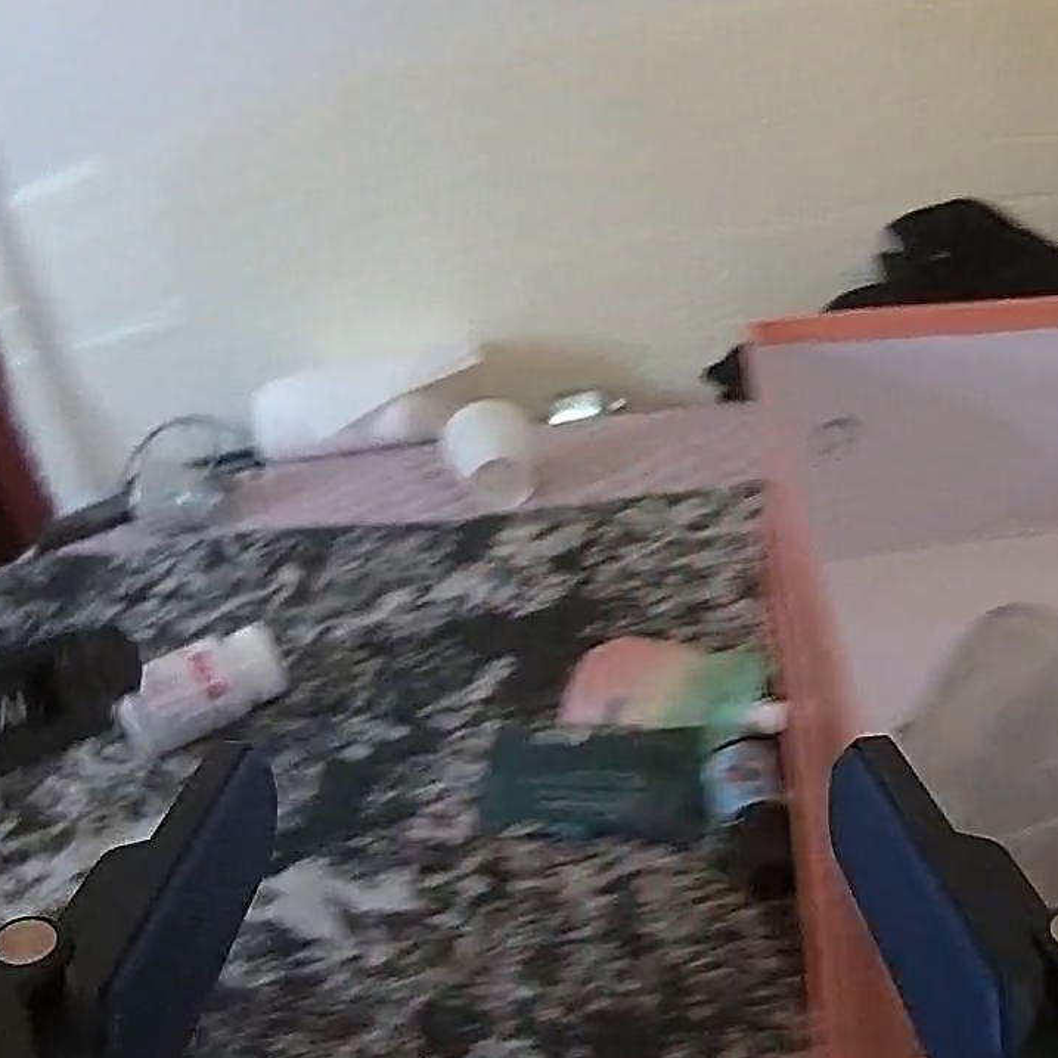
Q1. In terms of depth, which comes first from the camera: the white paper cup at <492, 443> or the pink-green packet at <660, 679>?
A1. The pink-green packet.

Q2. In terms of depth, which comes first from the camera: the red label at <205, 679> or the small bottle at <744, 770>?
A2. The small bottle.

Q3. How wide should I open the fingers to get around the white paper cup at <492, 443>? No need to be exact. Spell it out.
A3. Sixty-three millimetres.

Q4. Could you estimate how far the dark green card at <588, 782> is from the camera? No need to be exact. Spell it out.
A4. Three hundred thirty-one millimetres.

